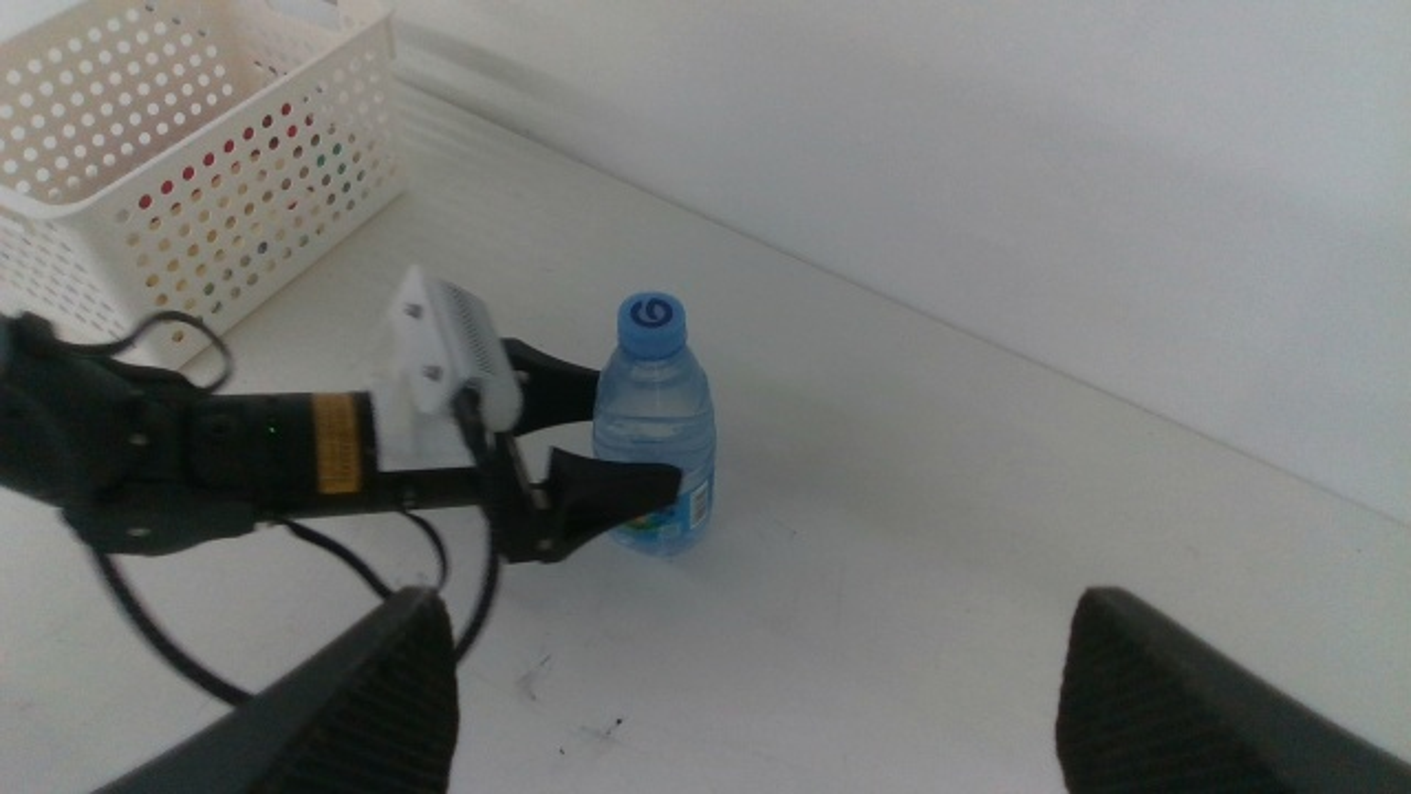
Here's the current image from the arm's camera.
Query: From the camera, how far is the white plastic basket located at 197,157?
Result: 568 mm
